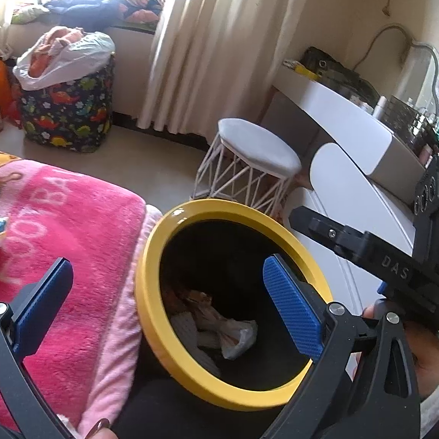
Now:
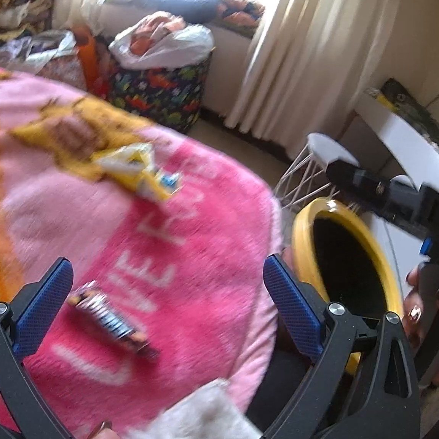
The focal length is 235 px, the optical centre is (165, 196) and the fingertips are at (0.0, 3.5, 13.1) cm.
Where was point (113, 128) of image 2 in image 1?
out of view
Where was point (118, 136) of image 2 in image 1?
out of view
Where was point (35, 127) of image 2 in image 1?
out of view
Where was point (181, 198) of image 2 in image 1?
[19, 236]
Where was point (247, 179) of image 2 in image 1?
[105, 196]
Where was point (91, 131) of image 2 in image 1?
out of view
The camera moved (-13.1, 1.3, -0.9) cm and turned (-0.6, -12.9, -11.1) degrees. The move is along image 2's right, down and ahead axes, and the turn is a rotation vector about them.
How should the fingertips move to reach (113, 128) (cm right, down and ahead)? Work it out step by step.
Match in image 1: out of view, so can't triangulate
Depth by eye ≈ 31.1 cm
Right of the camera ≈ -7.2 cm
Down from the camera ≈ -9.5 cm
Offset = (right, down, depth) - fingertips = (-7.2, -9.5, 31.1) - (0.0, 3.5, 13.1) = (-7.2, -13.0, 18.0) cm
Between the fingers? no
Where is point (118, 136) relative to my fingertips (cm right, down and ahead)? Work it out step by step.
Match in image 1: out of view, so can't triangulate
Depth by eye ≈ 30.5 cm
Right of the camera ≈ -6.3 cm
Down from the camera ≈ -8.1 cm
Offset = (right, down, depth) - fingertips = (-6.3, -8.1, 30.5) - (0.0, 3.5, 13.1) = (-6.3, -11.6, 17.4) cm
Between the fingers? no
